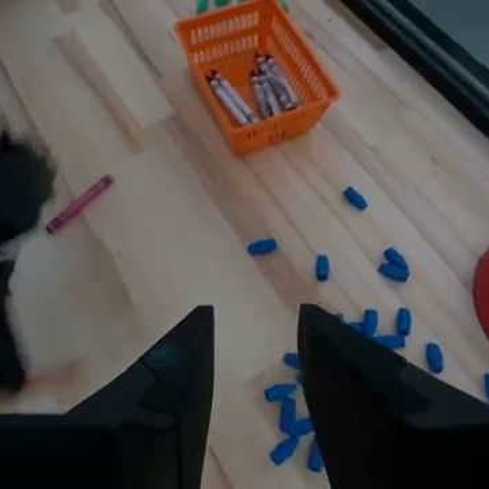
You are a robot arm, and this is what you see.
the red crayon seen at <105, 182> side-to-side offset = left: 0.115 m
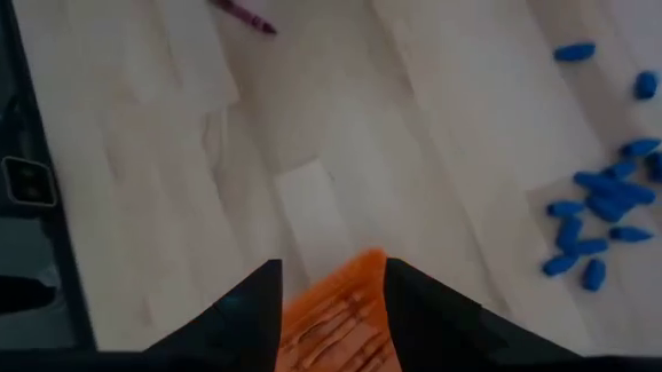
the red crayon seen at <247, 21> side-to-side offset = left: 0.058 m
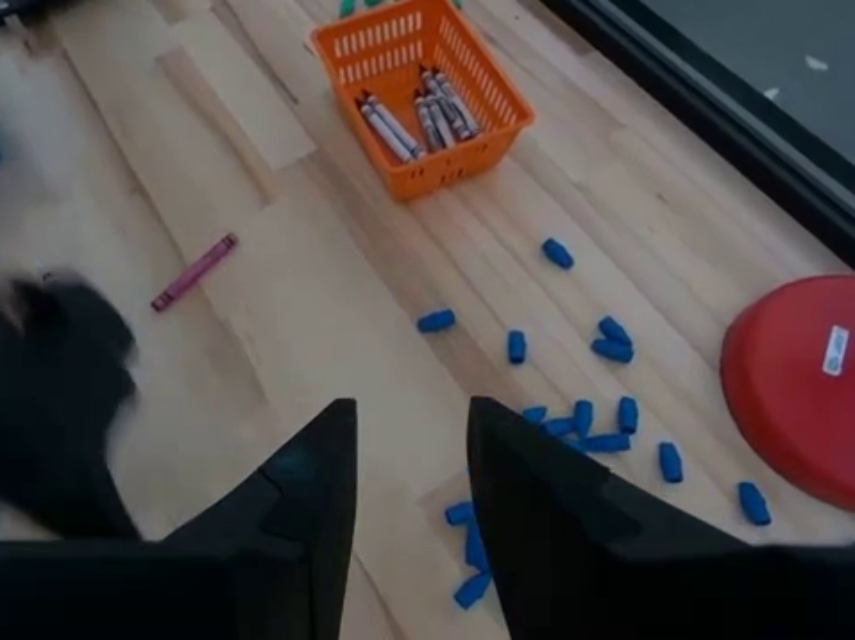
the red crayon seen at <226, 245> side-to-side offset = left: 0.106 m
